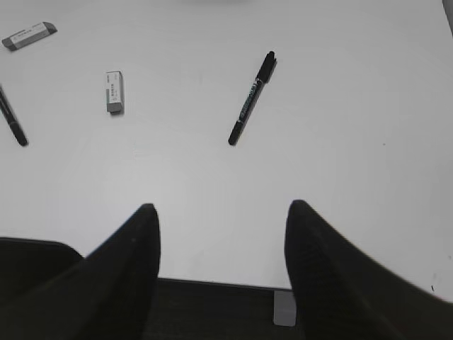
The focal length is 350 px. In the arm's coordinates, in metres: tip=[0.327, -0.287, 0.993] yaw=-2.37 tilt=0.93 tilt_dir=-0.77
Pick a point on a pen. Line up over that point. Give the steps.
Pen: pixel (263, 76)
Going straight down, the gripper lands at: (228, 301)
Gap right in the picture ~ 0.045 m
Gap up in the picture ~ 0.241 m
Picture right, in the arm's axes = (cos(yaw), sin(yaw)) = (cos(-2.37), sin(-2.37)) = (-0.717, -0.697)
Picture up, in the arm's axes = (-sin(yaw), cos(yaw)) = (0.697, -0.717)
Move = gap right * picture right + gap up * picture up = 0.045 * (-0.717, -0.697) + 0.241 * (0.697, -0.717) = (0.136, -0.204) m
Goal = tip + move = (0.327, -0.287) + (0.136, -0.204) = (0.463, -0.491) m
Length of the move = sqrt(0.136**2 + (-0.204)**2) = 0.245 m
Lined up before moving (within 0.02 m)? 0.245 >= 0.02, so no
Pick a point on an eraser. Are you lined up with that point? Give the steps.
Eraser: pixel (41, 30)
Going straight down, the gripper lands at: (228, 301)
Gap right in the picture ~ -0.229 m
Gap up in the picture ~ 0.316 m
Picture right, in the arm's axes = (cos(yaw), sin(yaw)) = (cos(-2.37), sin(-2.37)) = (-0.717, -0.697)
Picture up, in the arm's axes = (-sin(yaw), cos(yaw)) = (0.697, -0.717)
Move = gap right * picture right + gap up * picture up = -0.229 * (-0.717, -0.697) + 0.316 * (0.697, -0.717) = (0.384, -0.067) m
Goal = tip + move = (0.327, -0.287) + (0.384, -0.067) = (0.711, -0.354) m
Length of the move = sqrt(0.384**2 + (-0.067)**2) = 0.390 m
Lined up (within 0.02 m)? 0.390 >= 0.02, so no
